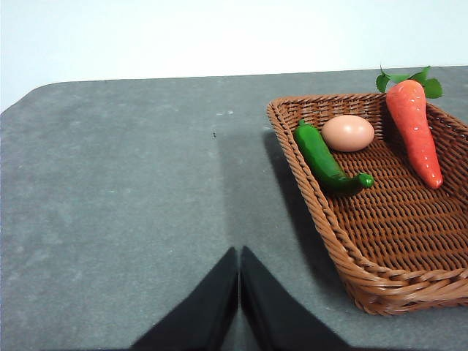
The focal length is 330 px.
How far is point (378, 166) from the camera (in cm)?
37.3
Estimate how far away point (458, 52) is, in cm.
75.2
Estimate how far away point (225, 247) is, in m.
0.289
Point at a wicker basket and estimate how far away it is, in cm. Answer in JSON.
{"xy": [395, 238], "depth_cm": 27.9}
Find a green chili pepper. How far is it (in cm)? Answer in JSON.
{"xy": [325, 168], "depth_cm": 32.7}
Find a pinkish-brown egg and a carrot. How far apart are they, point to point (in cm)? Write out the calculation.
Pinkish-brown egg: pixel (346, 133), depth ≈ 37.9 cm
Carrot: pixel (405, 98), depth ≈ 37.6 cm
Offset across the image ≈ 7.5 cm
Depth offset = 37.9 - 37.6 = 0.3 cm
Total distance = √(offset across the image² + depth offset²) = √(7.5² + 0.3²) = 7.5 cm
